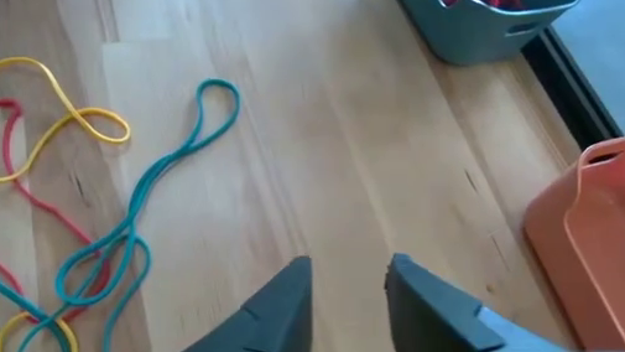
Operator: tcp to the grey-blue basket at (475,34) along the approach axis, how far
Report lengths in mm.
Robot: Around 200 mm to go.
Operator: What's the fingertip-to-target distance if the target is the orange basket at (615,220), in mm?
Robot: About 254 mm from the orange basket at (615,220).
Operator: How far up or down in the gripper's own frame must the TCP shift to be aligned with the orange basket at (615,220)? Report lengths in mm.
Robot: You'd move 51 mm down.
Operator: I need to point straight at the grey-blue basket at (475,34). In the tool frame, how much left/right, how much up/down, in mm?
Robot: Shift 97 mm right and 68 mm up.
